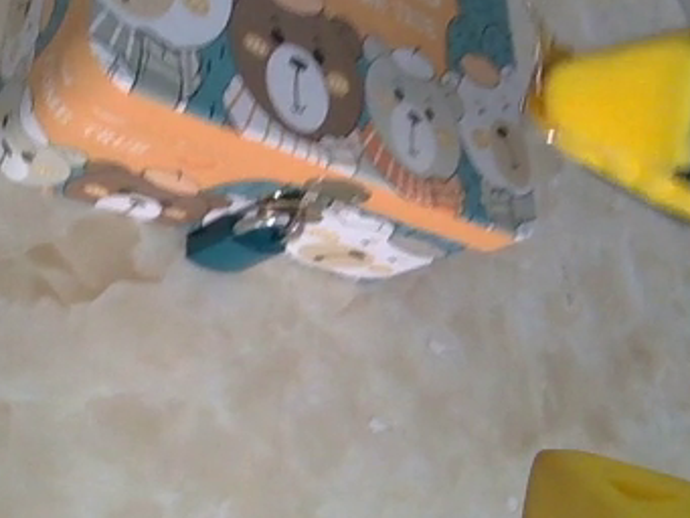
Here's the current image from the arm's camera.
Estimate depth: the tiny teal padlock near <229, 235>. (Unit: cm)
25.4 cm
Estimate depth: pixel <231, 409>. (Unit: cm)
26.6 cm
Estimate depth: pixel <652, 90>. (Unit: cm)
20.0 cm
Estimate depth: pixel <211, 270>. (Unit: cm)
27.4 cm
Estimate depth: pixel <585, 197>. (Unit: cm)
47.3 cm
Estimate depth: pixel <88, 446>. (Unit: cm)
22.7 cm
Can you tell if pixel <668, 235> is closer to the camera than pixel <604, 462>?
no
